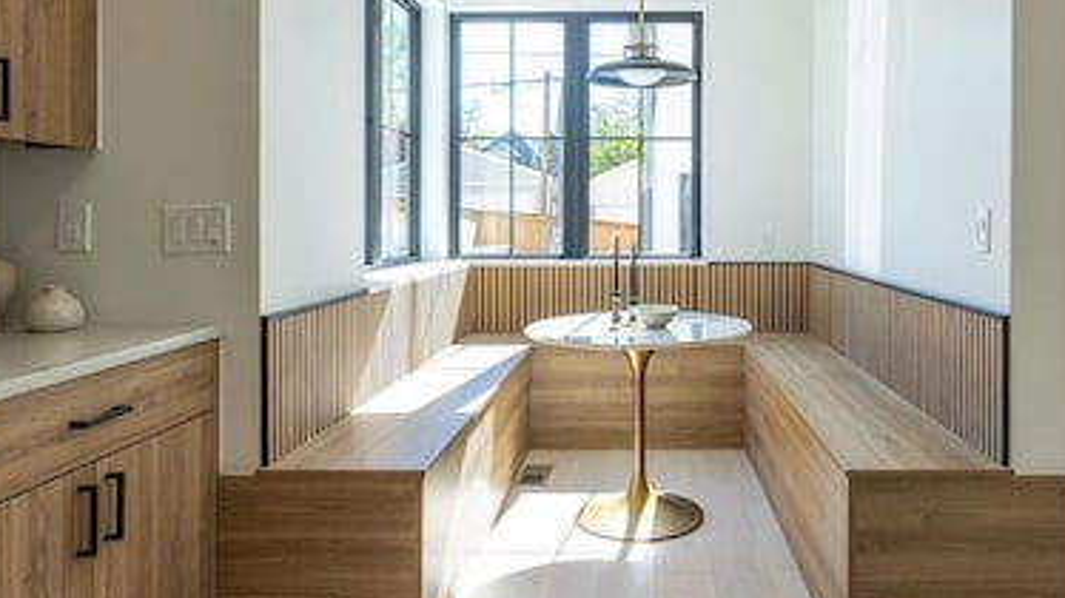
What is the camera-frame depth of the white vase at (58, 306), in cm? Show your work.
Opposite edges: (24, 312), (86, 312)
Actual size across the line of sight: about 15.3 cm
Size in pixels = 86 - 24 = 62 px
Focal length: about 810 px
Depth = focal length * actual size / size in pixels = 810 * 15.3 / 62 = 199.9 cm
